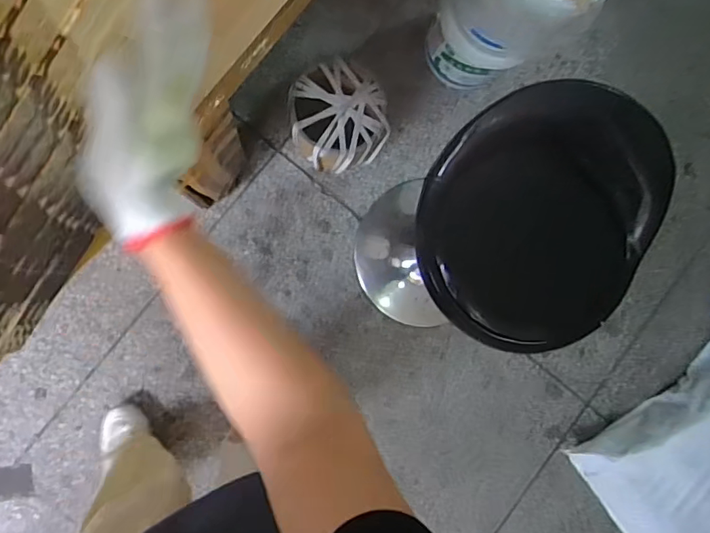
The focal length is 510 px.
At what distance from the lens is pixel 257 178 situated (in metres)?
1.256

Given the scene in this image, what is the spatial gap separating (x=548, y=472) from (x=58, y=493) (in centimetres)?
121.3

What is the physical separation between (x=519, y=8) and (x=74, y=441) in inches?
51.86

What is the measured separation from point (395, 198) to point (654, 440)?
86.8 cm

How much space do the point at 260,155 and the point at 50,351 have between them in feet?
2.182

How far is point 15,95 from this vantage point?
0.264 m

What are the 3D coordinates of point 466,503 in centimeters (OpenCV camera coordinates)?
(29.3, 62.2, 135.0)

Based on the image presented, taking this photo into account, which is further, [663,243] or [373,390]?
[663,243]

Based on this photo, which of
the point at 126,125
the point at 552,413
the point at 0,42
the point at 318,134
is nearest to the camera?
the point at 0,42

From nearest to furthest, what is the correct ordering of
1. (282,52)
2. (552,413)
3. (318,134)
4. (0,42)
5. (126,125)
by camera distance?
1. (0,42)
2. (126,125)
3. (318,134)
4. (282,52)
5. (552,413)

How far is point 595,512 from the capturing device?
1.348 m

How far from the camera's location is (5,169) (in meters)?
0.284

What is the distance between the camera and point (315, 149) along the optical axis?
3.701 feet

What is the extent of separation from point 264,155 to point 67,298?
564 mm

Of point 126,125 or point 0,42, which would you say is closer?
point 0,42

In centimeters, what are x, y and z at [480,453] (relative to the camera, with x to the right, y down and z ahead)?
(33.1, 49.5, 136.4)

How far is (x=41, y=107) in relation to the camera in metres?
0.285

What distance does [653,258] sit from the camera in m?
1.504

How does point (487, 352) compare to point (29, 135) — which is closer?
point (29, 135)

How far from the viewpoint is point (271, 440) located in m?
0.375

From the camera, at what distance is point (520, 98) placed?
704mm

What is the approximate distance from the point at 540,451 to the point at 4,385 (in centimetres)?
132.7

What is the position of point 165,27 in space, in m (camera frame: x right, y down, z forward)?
(-0.119, -0.150, 0.324)
